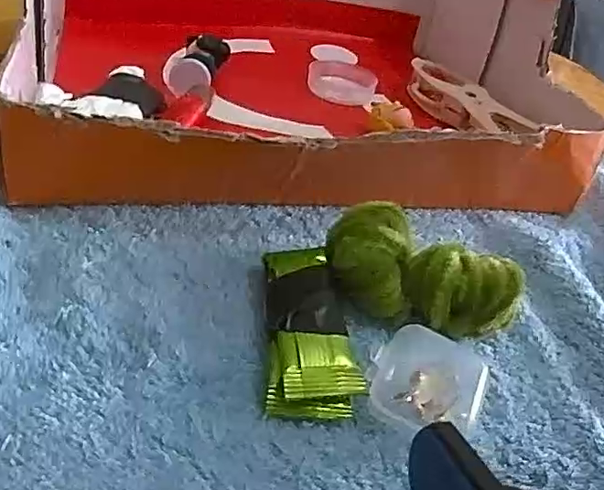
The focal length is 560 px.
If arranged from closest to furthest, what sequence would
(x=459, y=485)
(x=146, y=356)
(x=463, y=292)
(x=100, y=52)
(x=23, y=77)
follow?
(x=459, y=485)
(x=146, y=356)
(x=463, y=292)
(x=23, y=77)
(x=100, y=52)

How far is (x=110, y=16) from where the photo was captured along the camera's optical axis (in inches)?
13.08

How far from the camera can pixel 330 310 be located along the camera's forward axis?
0.556 ft

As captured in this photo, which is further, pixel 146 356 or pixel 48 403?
pixel 146 356

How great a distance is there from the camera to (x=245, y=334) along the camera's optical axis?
17.0cm

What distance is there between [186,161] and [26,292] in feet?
0.224

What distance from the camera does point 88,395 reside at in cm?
14.0

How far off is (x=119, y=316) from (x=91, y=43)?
0.714ft

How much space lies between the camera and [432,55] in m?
0.397

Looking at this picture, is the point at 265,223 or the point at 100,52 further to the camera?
the point at 100,52

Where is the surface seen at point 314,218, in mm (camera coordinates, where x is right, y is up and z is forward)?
(5, 11, 221)

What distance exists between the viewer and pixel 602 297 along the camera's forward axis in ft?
0.764

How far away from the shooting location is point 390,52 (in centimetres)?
39.9

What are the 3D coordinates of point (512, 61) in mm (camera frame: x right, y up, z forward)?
(136, 113, 324)

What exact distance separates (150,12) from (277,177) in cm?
21.1

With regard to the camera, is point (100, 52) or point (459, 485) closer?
point (459, 485)

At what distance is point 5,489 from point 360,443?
9.5 cm

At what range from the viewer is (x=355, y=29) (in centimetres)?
39.3

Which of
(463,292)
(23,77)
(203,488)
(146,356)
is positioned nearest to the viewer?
(203,488)

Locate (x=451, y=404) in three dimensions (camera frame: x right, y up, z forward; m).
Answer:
(0.044, -0.045, 0.153)

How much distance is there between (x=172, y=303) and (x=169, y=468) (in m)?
0.056

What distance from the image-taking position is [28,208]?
0.186 meters

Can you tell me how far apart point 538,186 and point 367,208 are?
10.6 centimetres
